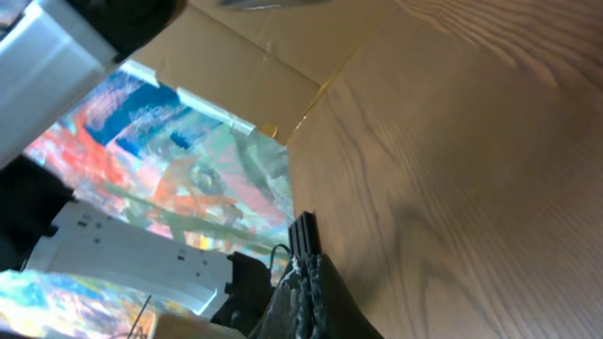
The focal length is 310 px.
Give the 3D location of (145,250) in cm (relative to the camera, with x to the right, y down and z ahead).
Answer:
(-17.0, 9.2, 33.8)

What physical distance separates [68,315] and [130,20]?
5.873 feet

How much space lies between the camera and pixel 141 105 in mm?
846

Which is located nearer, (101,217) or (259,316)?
(101,217)

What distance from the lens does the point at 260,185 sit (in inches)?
41.13

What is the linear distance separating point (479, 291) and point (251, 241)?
1015mm

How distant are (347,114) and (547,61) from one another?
0.380 meters

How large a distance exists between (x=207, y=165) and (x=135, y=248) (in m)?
0.663

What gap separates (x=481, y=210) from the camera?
313 millimetres

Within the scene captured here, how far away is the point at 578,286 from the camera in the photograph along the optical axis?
22.6 centimetres

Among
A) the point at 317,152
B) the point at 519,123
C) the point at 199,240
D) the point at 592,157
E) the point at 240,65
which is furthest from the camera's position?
the point at 199,240

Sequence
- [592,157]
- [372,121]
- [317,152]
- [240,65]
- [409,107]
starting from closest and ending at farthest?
[592,157], [409,107], [372,121], [317,152], [240,65]

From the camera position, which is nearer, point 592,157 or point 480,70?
point 592,157

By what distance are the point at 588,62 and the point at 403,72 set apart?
0.279 m

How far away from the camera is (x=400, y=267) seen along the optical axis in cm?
37.3

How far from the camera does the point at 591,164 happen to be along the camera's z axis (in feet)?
0.818

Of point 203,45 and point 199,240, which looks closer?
point 203,45

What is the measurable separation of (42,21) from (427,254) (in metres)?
0.391

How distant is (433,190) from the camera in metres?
0.378

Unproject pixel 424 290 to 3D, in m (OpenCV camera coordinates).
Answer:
(0.138, 0.134, 0.333)

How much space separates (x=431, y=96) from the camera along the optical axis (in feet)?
1.477

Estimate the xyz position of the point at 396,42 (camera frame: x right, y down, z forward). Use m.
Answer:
(0.195, -0.250, 0.608)

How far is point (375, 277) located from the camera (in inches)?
15.83
